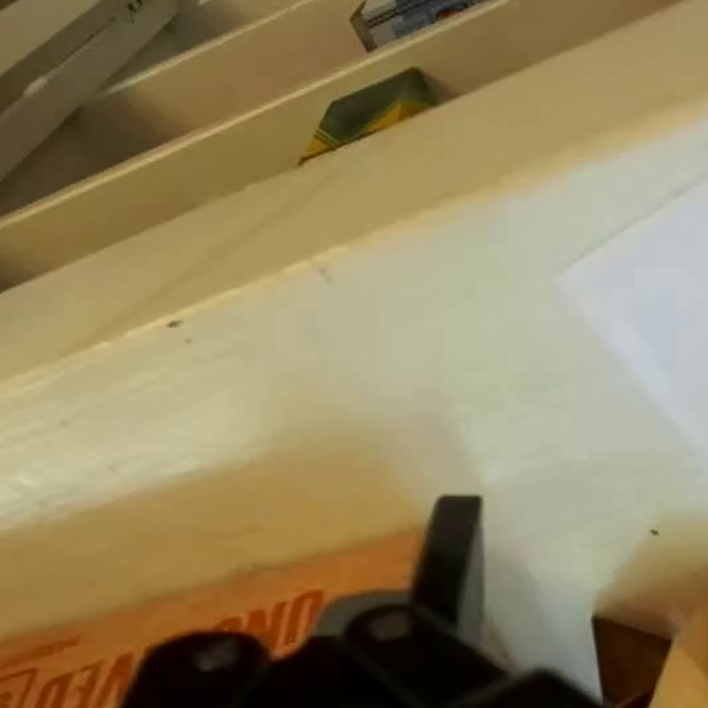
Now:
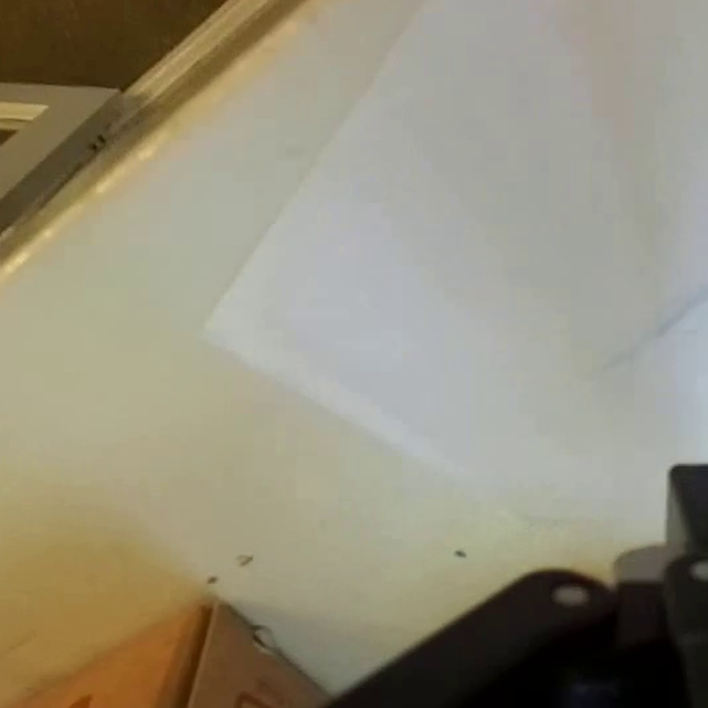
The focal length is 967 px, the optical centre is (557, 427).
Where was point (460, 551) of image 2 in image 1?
[655, 530]
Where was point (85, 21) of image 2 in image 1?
out of view
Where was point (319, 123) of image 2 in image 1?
out of view
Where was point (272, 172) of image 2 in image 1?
[654, 201]
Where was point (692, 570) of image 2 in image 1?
on the gripper
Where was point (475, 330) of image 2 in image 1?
out of view
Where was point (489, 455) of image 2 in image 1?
out of view
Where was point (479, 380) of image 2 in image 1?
out of view
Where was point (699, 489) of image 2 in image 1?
on the gripper
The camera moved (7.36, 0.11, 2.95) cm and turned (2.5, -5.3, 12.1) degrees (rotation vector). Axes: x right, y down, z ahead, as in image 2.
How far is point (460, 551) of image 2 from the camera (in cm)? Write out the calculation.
Match in image 1: (655, 530)
Lens distortion: small
Without the rotation = (655, 530) rotated by (-2.5, 5.3, -12.1) degrees = (771, 542)
Parallax in x = 771 - 460 = 311 px
Pixels from centre = 771 - 557 = 214 px
Depth = (focal length * move right - pixels from centre * move ahead) / parallax = (967 * 7.36 - 214 * 2.95) / 311 = (7117.12 - 631.3) / 311 = 6485.82 / 311 = 20.9 cm
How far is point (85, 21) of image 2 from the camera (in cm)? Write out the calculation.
Match in image 1: out of view, so can't triangulate
Estimated depth ~ 114.7 cm
